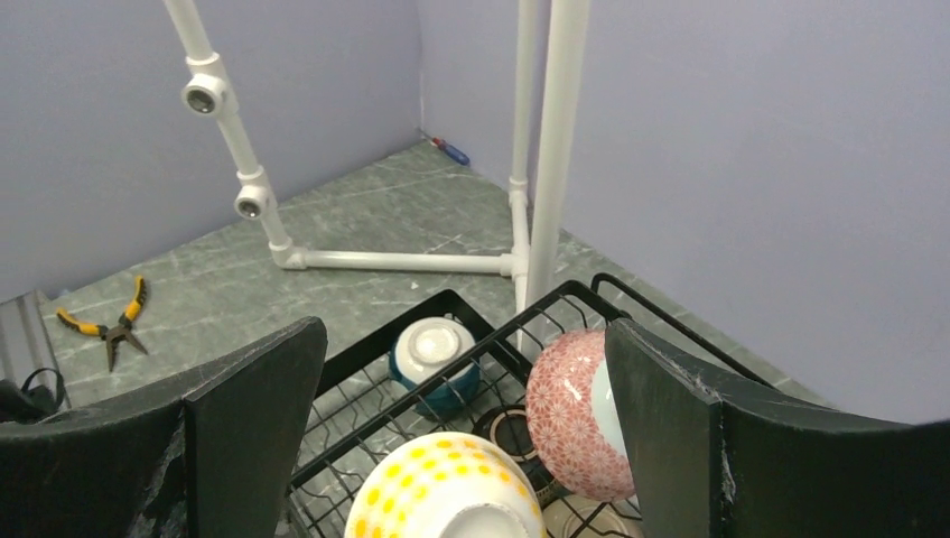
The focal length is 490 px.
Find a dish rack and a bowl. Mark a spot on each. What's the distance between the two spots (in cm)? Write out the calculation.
Dish rack: pixel (371, 423), depth ~ 31.9 cm
Bowl: pixel (571, 409), depth ~ 29.6 cm
Offset across the image ~ 12.9 cm
Depth offset = 31.9 - 29.6 = 2.3 cm
Distance = sqrt(offset across the image**2 + depth offset**2) = sqrt(12.9**2 + 2.3**2) = 13.1 cm
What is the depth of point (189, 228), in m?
0.808
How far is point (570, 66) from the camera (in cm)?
32.9
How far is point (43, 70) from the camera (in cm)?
58.5
